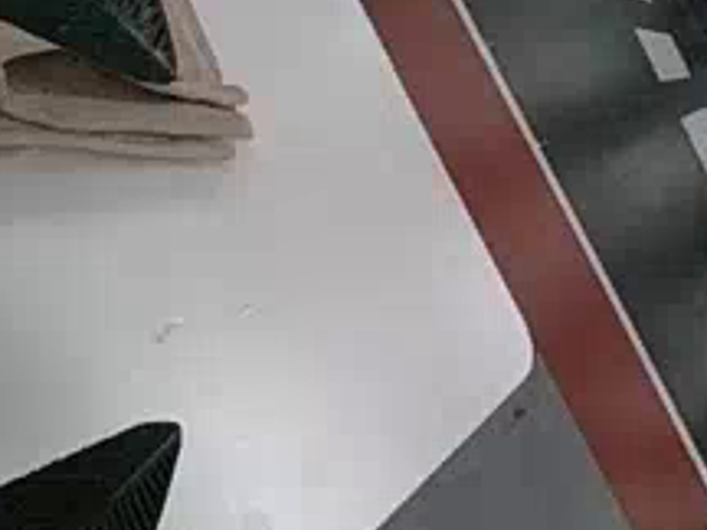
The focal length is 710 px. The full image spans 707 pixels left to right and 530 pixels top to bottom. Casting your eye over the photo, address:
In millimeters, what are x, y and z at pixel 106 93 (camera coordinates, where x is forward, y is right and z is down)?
(334, -109, -77)

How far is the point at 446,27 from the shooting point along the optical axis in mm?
2973

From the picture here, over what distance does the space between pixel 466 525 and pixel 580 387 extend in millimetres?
932

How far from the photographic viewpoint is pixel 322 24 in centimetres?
55.4

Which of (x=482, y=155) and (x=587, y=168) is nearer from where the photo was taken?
(x=482, y=155)

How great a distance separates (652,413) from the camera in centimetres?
294.6

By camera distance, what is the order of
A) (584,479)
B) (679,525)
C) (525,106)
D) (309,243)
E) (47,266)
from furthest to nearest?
(525,106) > (679,525) > (584,479) > (309,243) > (47,266)

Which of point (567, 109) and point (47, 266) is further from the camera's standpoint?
point (567, 109)

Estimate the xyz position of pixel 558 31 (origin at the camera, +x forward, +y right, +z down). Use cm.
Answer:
(424.5, 127.1, -145.5)

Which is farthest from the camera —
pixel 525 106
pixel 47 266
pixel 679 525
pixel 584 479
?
pixel 525 106

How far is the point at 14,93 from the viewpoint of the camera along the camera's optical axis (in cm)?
29.9

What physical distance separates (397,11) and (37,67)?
254.2 centimetres

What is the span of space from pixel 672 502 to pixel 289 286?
2.841 metres

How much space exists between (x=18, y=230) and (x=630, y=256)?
355.3 cm

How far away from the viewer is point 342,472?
0.384 meters

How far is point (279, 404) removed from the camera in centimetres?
37.6

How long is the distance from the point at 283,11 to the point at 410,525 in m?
1.421

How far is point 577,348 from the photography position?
265.7cm

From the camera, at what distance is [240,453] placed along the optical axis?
1.135 feet

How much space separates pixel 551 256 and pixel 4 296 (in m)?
2.667

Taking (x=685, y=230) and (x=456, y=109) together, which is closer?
(x=456, y=109)

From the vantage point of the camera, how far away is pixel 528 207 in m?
2.831

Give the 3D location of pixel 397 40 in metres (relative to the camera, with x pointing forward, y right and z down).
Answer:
(2.571, 0.166, -0.816)
